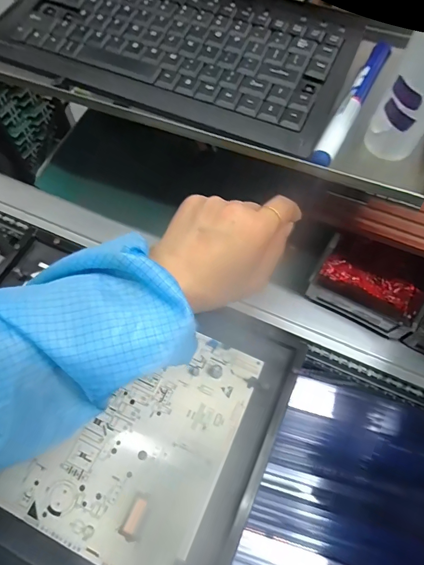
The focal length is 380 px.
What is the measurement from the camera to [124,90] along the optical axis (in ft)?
1.039

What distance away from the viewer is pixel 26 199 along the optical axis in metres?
0.466

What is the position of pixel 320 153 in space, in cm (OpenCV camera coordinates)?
(7.9, -9.4, 28.3)

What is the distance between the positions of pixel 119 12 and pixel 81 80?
0.080 m

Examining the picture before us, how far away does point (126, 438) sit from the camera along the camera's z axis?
1.135 ft

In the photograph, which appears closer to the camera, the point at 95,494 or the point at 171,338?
the point at 171,338

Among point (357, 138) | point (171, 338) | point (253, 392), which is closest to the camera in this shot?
point (171, 338)

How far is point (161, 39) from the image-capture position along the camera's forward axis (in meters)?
0.333

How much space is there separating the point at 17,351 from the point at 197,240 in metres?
0.136

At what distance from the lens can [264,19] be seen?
1.109ft

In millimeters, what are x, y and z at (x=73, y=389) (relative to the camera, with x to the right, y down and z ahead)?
(-99, 76, 271)

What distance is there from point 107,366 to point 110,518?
6.86 inches

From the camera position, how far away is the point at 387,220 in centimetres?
36.0

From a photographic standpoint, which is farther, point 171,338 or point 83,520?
point 83,520

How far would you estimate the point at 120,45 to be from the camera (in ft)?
1.088

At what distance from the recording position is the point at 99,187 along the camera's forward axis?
510 mm

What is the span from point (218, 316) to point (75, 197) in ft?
0.852

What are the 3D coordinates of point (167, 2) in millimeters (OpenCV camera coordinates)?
(-40, -256, 349)

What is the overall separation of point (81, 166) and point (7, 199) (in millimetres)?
98

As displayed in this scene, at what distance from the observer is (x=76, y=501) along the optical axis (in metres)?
0.322

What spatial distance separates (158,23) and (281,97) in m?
0.138

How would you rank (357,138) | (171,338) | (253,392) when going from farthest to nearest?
(253,392) > (357,138) > (171,338)
